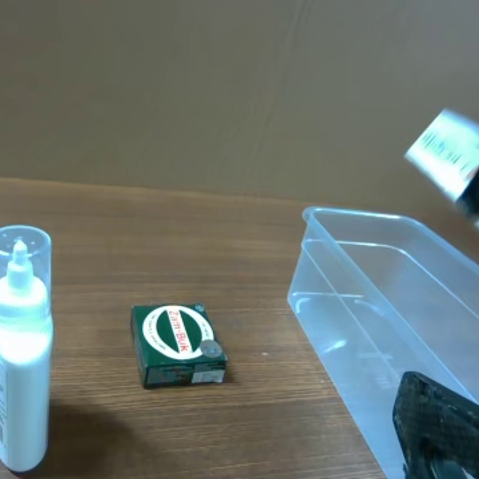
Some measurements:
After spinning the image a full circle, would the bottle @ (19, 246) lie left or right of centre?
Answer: Left.
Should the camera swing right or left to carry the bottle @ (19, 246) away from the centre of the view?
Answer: Right.
